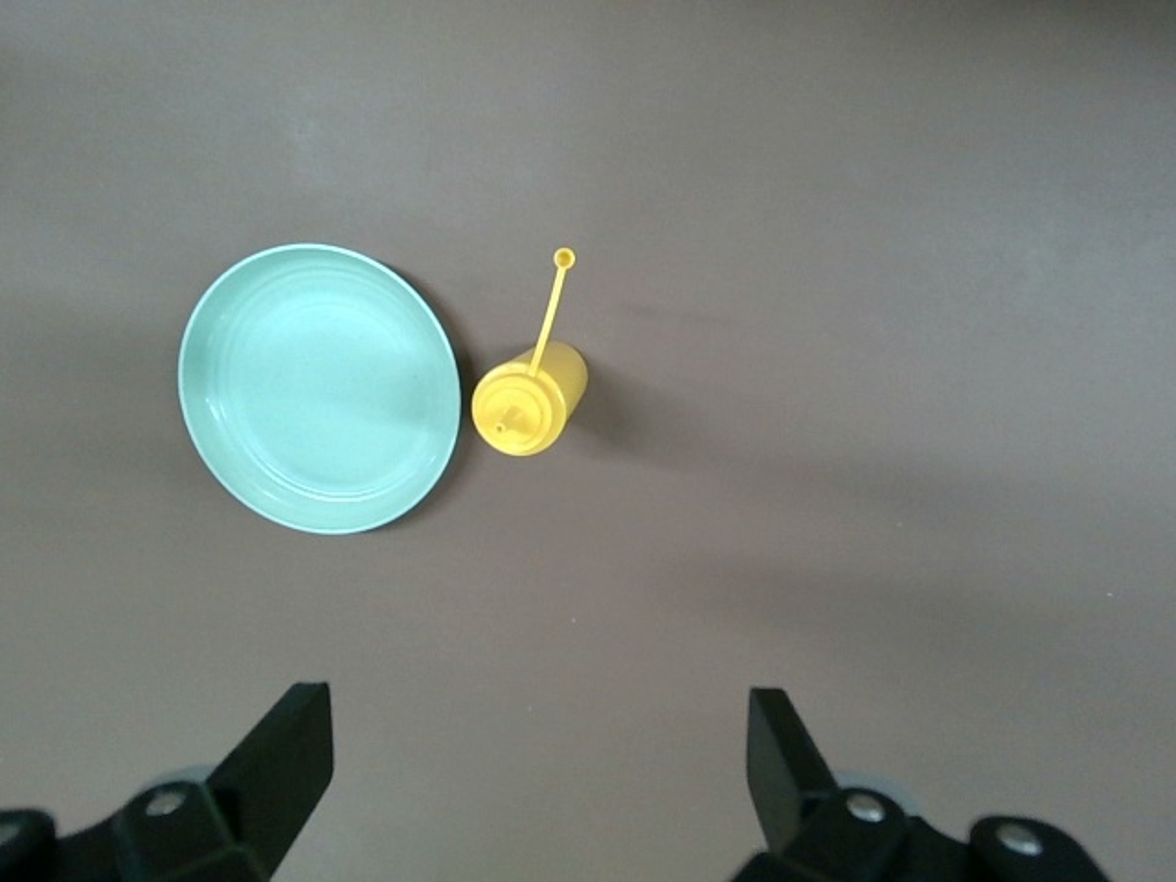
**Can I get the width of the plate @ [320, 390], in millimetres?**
197 mm

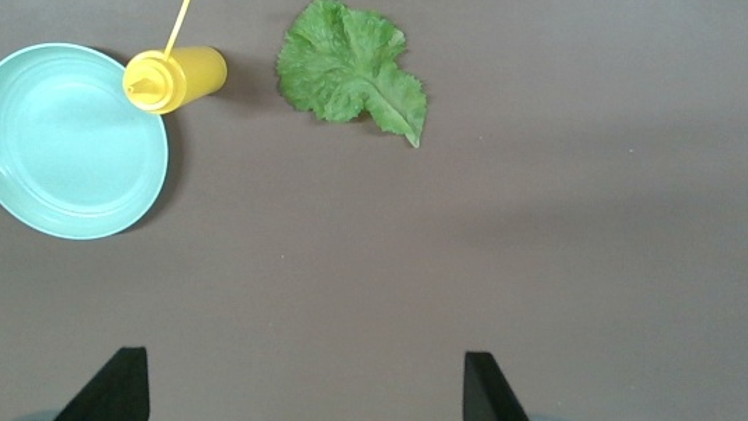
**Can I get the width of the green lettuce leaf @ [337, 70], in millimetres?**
142 mm

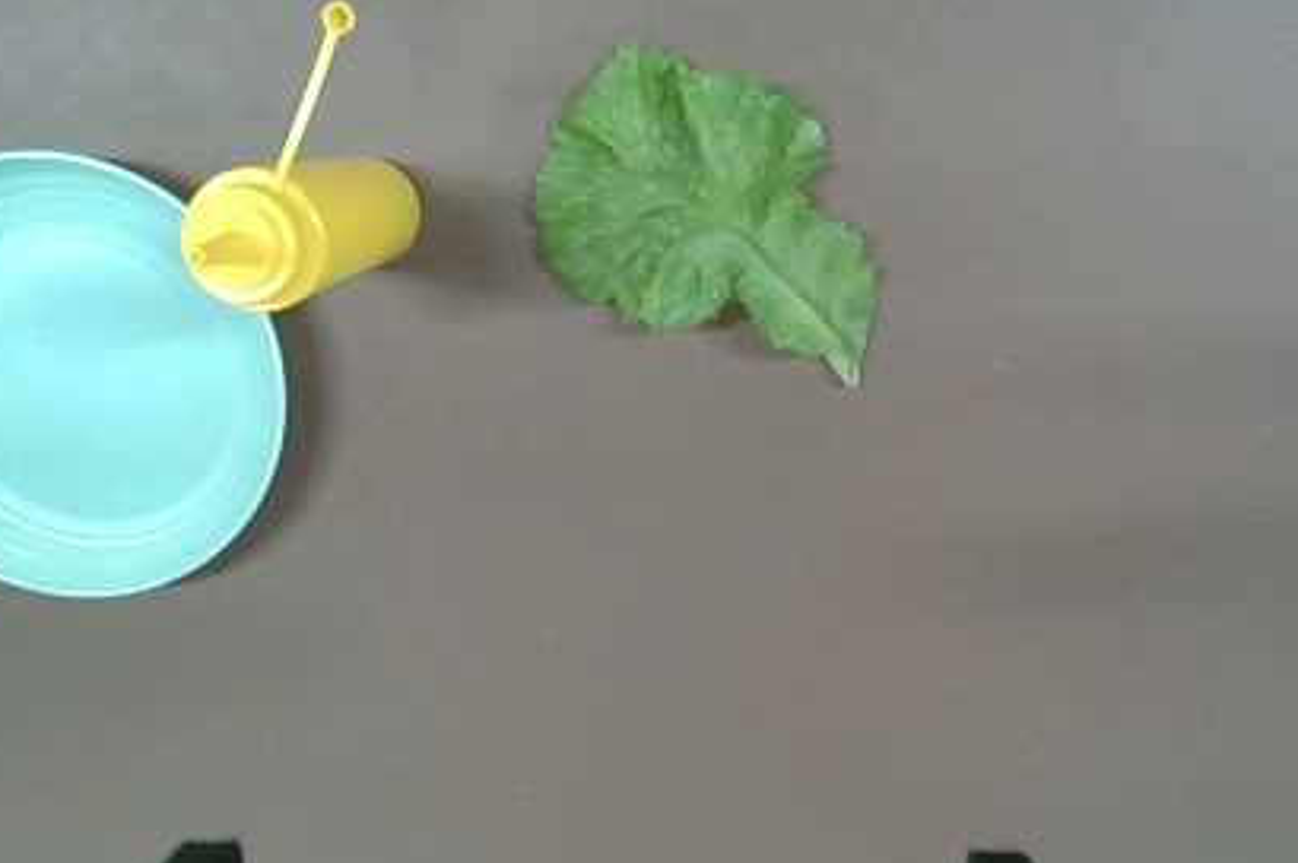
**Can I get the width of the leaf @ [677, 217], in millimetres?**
141 mm

